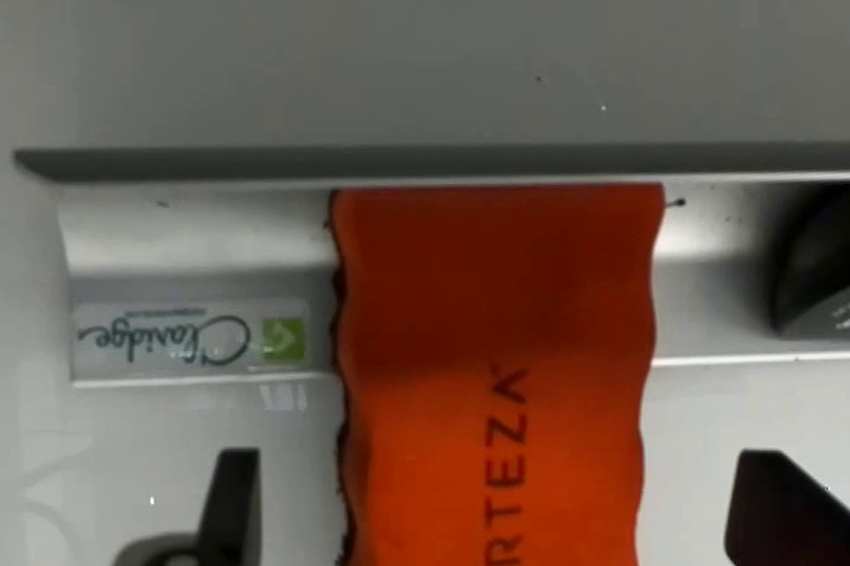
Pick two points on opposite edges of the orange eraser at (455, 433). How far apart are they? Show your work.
Actual size ≈ 5.3 cm
Edges: (346, 435), (640, 430)
Size in the image = √((640 - 346)² + (435 - 430)²) = 294 px
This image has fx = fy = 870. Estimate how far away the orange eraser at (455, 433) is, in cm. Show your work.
Depth = focal length · actual size / size in the image = 870 · 5.3 / 294 = 15.7 cm
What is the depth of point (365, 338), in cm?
15.0
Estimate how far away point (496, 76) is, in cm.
20.6
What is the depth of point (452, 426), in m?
0.152
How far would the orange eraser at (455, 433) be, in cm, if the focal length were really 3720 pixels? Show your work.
Depth = focal length · actual size / size in the image = 3720 · 5.3 / 294 = 67.1 cm
